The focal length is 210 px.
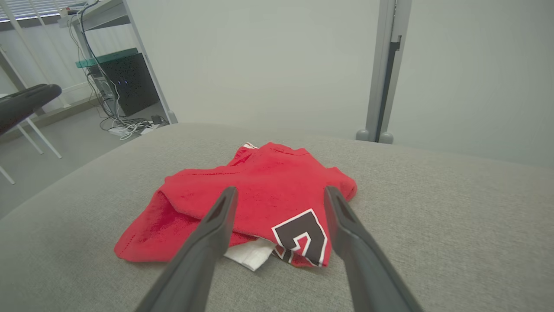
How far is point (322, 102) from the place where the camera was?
2.373 feet

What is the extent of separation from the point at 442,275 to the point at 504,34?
580 millimetres

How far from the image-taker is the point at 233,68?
81.6 cm

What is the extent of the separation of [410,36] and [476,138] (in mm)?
329

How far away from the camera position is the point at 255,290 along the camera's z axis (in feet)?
0.635

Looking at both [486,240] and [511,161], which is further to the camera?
[511,161]

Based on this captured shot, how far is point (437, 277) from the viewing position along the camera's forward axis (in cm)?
18.2

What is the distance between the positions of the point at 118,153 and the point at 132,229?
35.1 centimetres

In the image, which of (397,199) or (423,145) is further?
(423,145)

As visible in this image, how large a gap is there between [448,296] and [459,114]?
1.892ft

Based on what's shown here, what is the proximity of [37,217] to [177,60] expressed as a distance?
2.686 ft

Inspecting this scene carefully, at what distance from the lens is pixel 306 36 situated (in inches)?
24.99

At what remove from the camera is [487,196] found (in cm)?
25.3

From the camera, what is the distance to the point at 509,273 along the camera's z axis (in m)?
0.176

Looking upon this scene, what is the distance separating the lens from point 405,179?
0.293 m

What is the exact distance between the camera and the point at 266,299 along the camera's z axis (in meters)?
0.186

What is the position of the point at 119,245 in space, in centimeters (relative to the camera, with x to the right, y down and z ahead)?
(-17.2, 8.1, 23.3)

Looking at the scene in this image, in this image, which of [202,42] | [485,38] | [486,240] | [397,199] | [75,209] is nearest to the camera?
[486,240]

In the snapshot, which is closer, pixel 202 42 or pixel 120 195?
pixel 120 195

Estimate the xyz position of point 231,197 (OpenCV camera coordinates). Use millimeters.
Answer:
(-20, 11, 96)

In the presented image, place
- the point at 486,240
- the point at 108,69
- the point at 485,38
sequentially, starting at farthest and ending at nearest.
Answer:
the point at 108,69
the point at 485,38
the point at 486,240

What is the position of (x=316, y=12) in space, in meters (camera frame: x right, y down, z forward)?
(0.115, -0.445, 0.588)

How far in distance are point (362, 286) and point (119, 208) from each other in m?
0.362
